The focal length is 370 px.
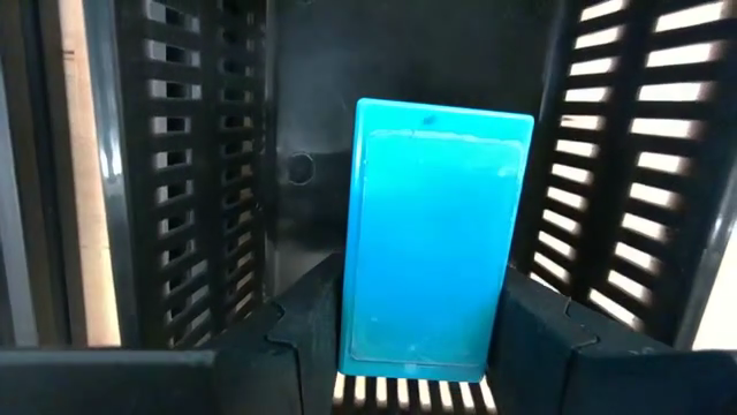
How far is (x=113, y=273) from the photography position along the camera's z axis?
0.250 ft

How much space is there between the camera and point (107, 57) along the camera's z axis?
0.066 m

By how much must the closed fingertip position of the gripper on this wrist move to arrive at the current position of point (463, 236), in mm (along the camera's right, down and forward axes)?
(9, -14, -33)

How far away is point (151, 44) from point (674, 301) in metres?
0.120

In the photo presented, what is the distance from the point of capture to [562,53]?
11.1cm

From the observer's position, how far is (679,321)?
0.077m

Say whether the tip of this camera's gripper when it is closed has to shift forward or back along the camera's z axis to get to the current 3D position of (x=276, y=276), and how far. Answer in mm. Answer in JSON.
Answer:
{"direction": "forward", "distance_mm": 25}

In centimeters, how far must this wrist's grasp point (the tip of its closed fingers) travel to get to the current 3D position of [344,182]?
3.7

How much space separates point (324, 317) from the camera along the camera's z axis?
8.1 centimetres

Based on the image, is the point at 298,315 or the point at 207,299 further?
the point at 207,299

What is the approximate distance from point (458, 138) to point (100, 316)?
0.144m

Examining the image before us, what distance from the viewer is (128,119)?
71 mm

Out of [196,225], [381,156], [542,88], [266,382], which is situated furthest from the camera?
[542,88]

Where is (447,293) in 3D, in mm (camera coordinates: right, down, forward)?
(17, 18, 80)

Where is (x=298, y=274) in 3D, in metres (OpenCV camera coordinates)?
(-0.026, 0.023, 0.134)

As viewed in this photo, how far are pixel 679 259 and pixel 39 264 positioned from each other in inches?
7.08

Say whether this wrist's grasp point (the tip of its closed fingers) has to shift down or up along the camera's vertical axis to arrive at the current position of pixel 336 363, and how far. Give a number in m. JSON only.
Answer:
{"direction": "down", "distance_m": 0.018}

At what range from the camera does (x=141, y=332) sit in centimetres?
8.0

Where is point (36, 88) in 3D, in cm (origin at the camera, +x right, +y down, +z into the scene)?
(-10.3, -3.8, 11.3)

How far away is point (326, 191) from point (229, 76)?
4.5 cm

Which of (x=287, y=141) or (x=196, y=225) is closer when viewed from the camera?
(x=196, y=225)

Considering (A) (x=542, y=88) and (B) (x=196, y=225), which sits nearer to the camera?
(B) (x=196, y=225)

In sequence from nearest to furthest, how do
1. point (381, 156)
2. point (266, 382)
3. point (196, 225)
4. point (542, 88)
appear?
1. point (266, 382)
2. point (381, 156)
3. point (196, 225)
4. point (542, 88)

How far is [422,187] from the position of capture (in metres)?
0.074

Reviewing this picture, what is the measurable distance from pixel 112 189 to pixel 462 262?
0.234 ft

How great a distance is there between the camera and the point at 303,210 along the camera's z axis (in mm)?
127
